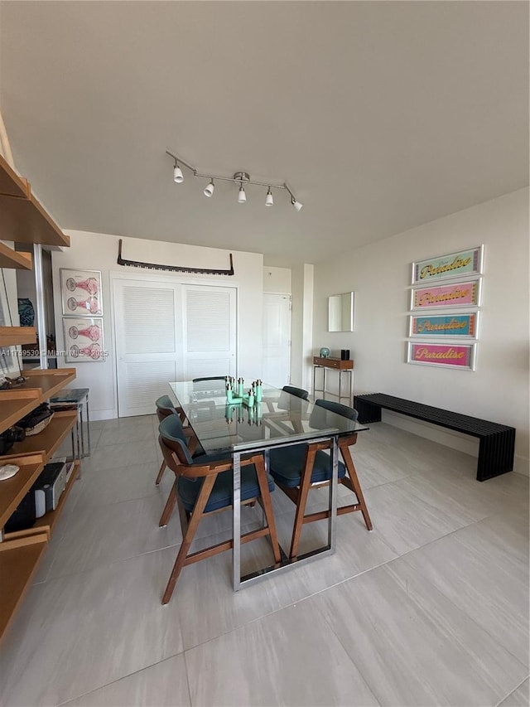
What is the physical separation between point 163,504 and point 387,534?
157 cm

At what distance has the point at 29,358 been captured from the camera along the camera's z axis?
3457 millimetres

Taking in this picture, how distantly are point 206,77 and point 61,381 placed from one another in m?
1.84

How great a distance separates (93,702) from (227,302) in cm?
407

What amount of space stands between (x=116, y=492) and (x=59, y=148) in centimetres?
260

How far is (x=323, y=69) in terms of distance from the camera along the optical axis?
133 centimetres

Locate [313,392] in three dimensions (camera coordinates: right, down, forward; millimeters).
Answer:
(971, 780, 5320)

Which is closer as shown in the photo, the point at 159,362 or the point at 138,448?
the point at 138,448

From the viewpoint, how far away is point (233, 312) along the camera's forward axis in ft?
14.7

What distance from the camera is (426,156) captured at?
198 cm

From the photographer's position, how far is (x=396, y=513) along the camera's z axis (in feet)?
6.26

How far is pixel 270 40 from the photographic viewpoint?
120cm

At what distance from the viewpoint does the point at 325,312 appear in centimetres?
499

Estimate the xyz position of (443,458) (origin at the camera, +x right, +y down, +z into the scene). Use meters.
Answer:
(1.84, 1.09, 2.74)

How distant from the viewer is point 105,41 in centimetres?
121

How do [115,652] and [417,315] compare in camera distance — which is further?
[417,315]

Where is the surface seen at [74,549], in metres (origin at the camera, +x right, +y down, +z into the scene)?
(-1.13, 1.16, 1.57)

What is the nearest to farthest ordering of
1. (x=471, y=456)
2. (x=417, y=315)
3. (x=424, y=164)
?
(x=424, y=164), (x=471, y=456), (x=417, y=315)

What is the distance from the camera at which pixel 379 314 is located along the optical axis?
3.85m

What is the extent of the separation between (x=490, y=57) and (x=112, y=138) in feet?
7.17

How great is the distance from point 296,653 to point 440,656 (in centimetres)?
58

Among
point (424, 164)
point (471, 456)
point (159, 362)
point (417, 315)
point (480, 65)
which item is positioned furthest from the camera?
point (159, 362)
